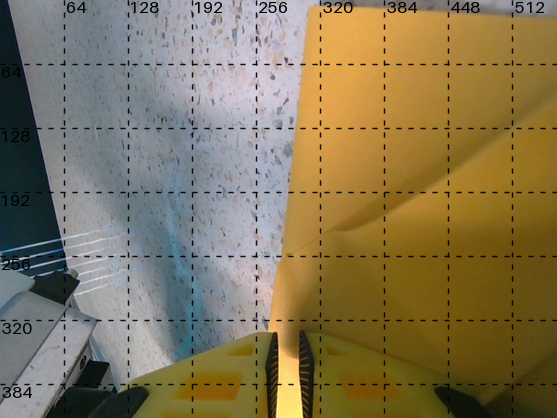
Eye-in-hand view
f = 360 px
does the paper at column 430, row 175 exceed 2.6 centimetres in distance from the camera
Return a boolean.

True

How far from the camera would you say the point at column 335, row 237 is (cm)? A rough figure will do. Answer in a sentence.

Relative to the camera, the point at column 335, row 237 sits at a depth of 8 centimetres.

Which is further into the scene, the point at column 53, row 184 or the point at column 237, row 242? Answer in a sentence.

In terms of distance to the camera, between the point at column 53, row 184 and the point at column 237, row 242 the larger belongs to the point at column 53, row 184.

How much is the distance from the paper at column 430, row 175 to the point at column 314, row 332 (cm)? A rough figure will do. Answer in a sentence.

Measured point to point, the paper at column 430, row 175 and the point at column 314, row 332 are 5 centimetres apart.

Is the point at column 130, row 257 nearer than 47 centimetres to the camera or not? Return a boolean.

True

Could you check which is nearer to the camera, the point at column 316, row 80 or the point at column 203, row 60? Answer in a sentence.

Of the point at column 203, row 60 and the point at column 316, row 80, the one nearer the lens is the point at column 316, row 80.

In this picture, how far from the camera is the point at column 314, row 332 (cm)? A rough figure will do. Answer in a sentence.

The camera is separated from the point at column 314, row 332 by 9 centimetres.

